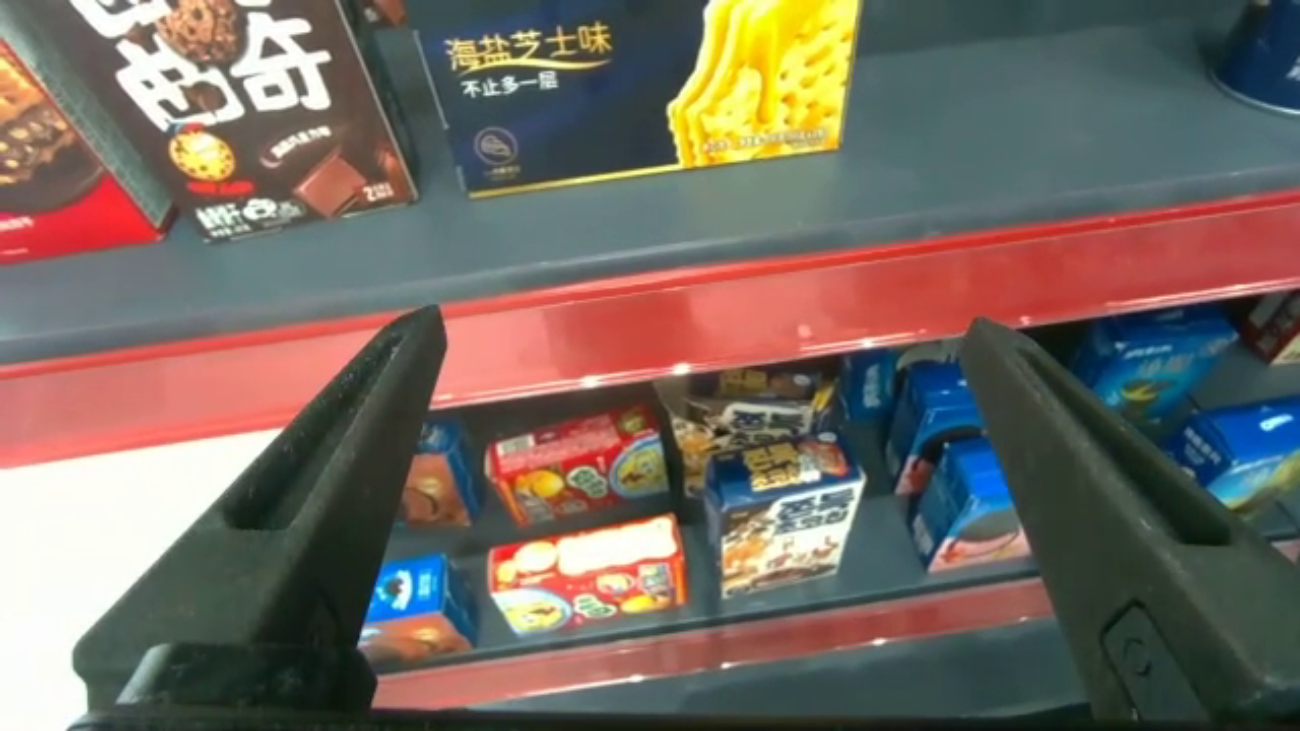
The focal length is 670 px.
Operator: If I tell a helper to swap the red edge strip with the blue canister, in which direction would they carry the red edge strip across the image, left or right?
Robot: right
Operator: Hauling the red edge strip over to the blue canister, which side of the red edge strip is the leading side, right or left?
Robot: right
